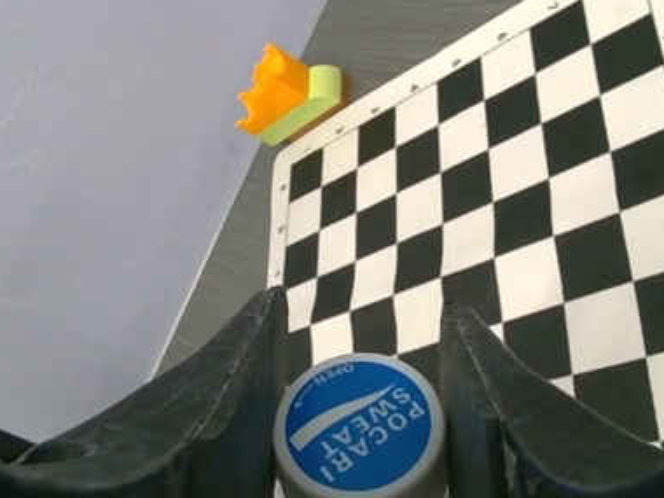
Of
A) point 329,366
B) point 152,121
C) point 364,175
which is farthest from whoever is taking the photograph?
point 152,121

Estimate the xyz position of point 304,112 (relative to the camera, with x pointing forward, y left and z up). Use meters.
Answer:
(0.577, 0.020, 0.104)

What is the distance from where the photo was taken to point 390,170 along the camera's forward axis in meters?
0.505

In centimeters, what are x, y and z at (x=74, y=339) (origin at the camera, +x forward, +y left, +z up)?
(68.3, 22.7, -8.0)

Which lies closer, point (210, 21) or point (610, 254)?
point (610, 254)

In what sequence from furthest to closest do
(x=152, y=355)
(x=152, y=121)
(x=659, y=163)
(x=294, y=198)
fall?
(x=152, y=355) > (x=152, y=121) > (x=294, y=198) > (x=659, y=163)

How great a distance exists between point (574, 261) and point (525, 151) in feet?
0.265

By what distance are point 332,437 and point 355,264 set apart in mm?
374

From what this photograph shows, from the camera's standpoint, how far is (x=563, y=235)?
38.1 cm

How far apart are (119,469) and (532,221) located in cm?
35.4

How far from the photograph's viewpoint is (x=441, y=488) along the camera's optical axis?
0.411 feet

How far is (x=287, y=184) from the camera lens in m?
0.593

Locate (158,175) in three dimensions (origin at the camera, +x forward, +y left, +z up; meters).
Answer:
(0.690, 0.156, 0.066)

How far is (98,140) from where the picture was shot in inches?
25.84

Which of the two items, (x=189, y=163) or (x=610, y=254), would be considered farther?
(x=189, y=163)

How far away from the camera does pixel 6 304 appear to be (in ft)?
2.117

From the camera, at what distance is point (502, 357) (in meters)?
0.112

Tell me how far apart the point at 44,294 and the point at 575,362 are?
475 mm

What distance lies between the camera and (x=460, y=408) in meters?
0.113

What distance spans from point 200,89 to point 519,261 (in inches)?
15.75

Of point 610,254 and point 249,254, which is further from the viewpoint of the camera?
point 249,254

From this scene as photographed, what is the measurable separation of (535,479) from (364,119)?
0.499m

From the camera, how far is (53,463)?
0.240 feet
